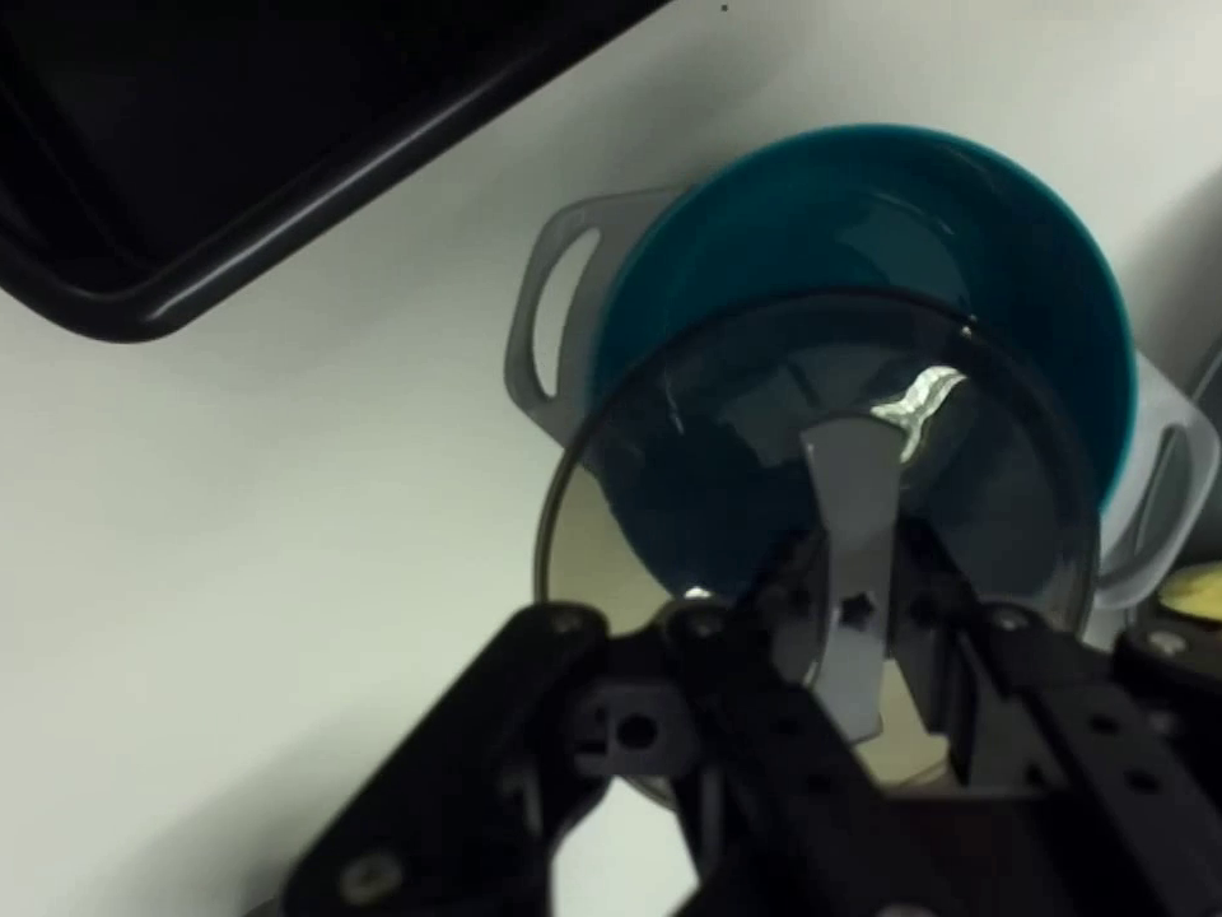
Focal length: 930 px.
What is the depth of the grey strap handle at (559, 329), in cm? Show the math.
True size ≈ 4.9 cm
Endpoints: (524, 410), (618, 195)
Size in pixels = √((618 − 524)² + (410 − 195)²) = 235 px
Distance = focal length × true size / size in pixels = 930 × 4.9 / 235 = 19.4 cm
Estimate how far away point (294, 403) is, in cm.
28.6
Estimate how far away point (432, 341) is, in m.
0.278
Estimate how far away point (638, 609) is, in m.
0.198
